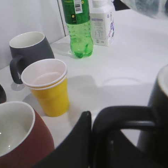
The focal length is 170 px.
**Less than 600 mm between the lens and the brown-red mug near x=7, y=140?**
Yes

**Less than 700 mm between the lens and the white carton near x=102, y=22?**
Yes

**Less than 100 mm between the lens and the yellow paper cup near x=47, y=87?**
No

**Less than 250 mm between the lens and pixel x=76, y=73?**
No

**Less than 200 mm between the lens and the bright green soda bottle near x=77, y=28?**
No

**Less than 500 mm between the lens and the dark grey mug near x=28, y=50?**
Yes

